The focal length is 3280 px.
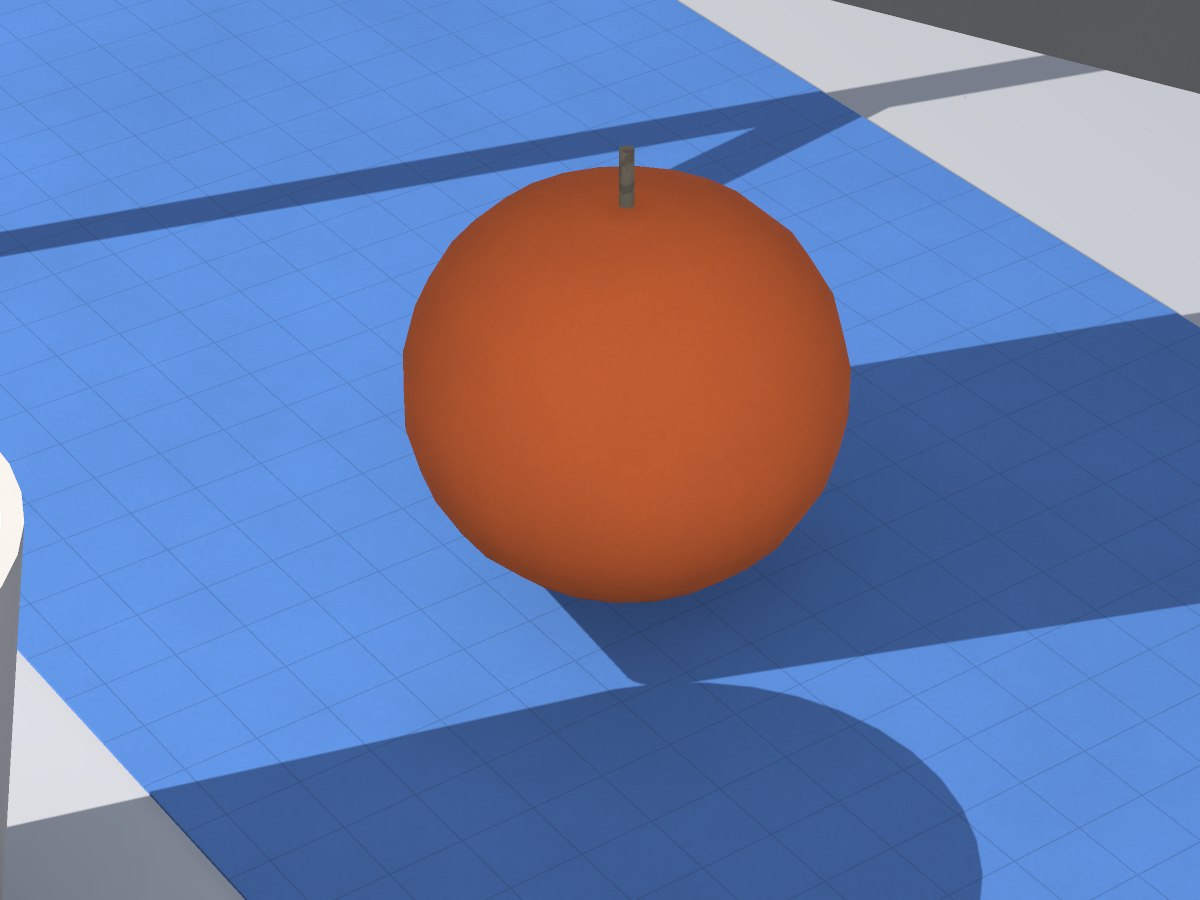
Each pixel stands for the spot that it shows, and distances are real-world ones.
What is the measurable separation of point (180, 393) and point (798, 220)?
132 mm

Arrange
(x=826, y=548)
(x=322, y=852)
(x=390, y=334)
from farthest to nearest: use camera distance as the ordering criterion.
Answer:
1. (x=390, y=334)
2. (x=826, y=548)
3. (x=322, y=852)

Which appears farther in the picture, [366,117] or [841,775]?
[366,117]

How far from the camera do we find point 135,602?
553 mm

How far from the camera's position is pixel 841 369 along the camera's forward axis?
0.534 m

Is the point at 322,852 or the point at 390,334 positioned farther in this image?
the point at 390,334

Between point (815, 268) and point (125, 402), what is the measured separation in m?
0.140

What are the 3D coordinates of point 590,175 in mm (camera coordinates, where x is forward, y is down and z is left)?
(537, -45, 2)

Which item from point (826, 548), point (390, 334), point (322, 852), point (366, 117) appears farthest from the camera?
point (366, 117)

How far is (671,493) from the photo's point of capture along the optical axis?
1.685ft

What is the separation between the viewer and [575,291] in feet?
1.684

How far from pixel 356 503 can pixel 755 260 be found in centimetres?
9.5

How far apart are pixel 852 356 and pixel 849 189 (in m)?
0.062

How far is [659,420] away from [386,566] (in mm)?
73

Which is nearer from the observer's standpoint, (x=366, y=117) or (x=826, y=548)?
(x=826, y=548)

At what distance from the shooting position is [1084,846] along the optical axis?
1.647 ft

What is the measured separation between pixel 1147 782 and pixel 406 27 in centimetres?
28.6

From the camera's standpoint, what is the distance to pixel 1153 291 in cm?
63.5

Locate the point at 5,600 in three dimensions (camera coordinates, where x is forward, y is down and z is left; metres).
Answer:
(0.425, 0.019, 0.077)

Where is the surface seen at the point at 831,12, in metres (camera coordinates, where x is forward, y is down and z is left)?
(0.732, -0.098, -0.052)

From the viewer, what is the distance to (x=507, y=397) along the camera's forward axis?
0.514 m

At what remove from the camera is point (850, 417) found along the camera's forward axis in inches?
23.55

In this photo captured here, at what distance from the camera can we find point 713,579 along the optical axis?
0.534 meters
